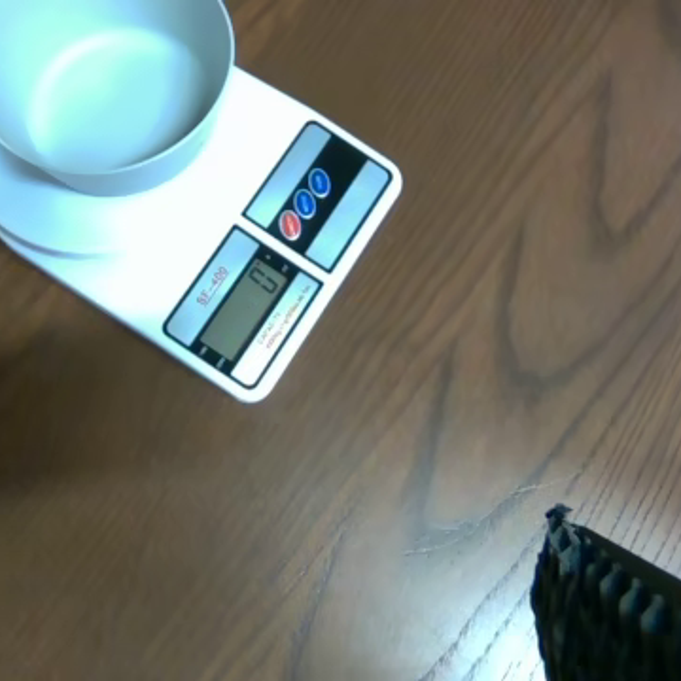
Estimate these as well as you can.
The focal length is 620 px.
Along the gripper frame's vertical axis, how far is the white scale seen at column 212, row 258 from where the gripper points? down by 1.1 in
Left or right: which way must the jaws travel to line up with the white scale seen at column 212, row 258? left
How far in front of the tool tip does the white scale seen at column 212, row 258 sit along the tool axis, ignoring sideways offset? 9.0 in
